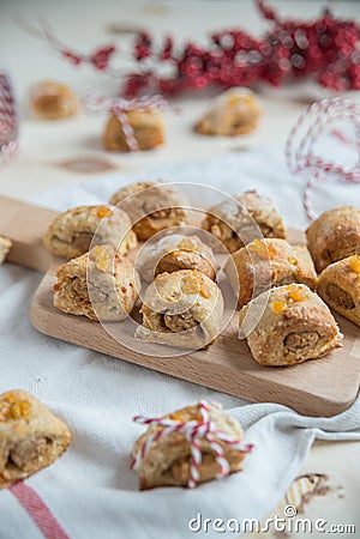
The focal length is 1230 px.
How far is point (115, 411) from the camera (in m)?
0.566
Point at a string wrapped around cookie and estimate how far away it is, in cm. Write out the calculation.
Location: (189, 447)
Opposite edges: (132, 460), (243, 434)
Size in pixels = √((243 - 132)² + (460 - 434)²) = 114 px
True size ≈ 4.7 cm
Depth = focal length · true size / size in pixels = 1230 · 4.7 / 114 = 50.7 cm
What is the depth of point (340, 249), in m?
0.631
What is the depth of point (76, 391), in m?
0.580
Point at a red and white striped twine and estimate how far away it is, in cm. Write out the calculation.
Location: (193, 441)
Opposite edges: (133, 419), (250, 450)
Size in pixels = √((250 - 133)² + (450 - 419)²) = 121 px
True size ≈ 5.0 cm
Depth = focal length · true size / size in pixels = 1230 · 5.0 / 121 = 50.8 cm
